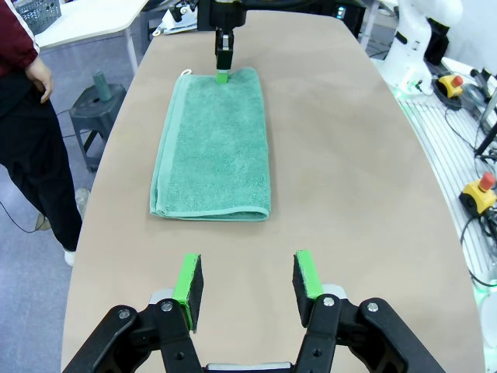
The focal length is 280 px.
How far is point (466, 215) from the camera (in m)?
0.563
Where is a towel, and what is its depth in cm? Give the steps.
Location: (213, 148)
Edge pixels: (159, 144), (268, 144)
Size in pixels = 268 - 159 = 109 px
Physical size ≈ 18.0 cm
Depth = focal length × physical size / size in pixels = 280 × 18.0 / 109 = 46.2 cm
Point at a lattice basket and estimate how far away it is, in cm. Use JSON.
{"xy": [38, 12], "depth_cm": 76.0}
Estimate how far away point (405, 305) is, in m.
0.318
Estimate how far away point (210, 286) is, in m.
0.331
